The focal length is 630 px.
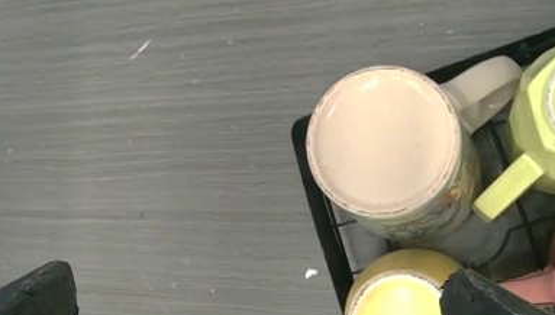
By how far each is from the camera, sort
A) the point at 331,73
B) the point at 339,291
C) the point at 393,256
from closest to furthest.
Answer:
the point at 393,256
the point at 339,291
the point at 331,73

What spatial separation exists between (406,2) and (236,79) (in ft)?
0.472

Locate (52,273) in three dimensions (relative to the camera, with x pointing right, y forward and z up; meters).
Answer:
(-0.049, 0.133, -0.025)

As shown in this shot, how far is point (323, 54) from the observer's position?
0.493 m

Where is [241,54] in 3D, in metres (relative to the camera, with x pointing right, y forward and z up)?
(-0.029, 0.516, 0.083)

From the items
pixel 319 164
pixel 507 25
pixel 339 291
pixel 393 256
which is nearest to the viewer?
pixel 319 164

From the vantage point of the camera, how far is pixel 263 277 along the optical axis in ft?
1.590

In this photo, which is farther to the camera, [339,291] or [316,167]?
[339,291]

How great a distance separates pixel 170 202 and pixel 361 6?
0.217m

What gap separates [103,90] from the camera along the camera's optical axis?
1.816 ft

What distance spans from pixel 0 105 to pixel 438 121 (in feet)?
1.464

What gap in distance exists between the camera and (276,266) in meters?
0.482

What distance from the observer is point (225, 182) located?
19.90 inches

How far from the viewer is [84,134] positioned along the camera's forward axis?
555 millimetres

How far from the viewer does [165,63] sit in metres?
0.538

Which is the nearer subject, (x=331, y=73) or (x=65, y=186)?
(x=331, y=73)

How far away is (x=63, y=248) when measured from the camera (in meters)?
0.547

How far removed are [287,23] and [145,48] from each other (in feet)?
0.421

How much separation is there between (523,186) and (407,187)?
0.281ft

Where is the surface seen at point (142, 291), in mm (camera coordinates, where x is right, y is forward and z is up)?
(-113, 517, -112)

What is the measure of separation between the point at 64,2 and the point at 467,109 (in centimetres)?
39.9

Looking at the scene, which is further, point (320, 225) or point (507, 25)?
point (507, 25)

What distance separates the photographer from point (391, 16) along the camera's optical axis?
1.574 feet
